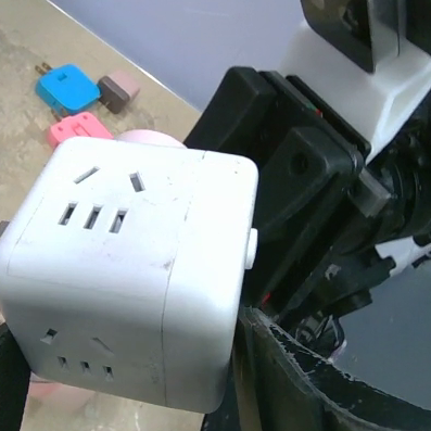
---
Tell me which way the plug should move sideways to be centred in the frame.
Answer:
right
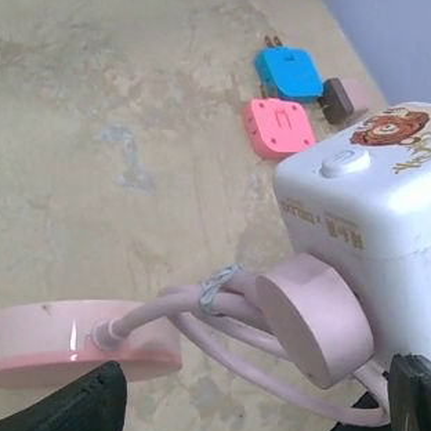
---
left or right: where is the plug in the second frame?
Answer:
right
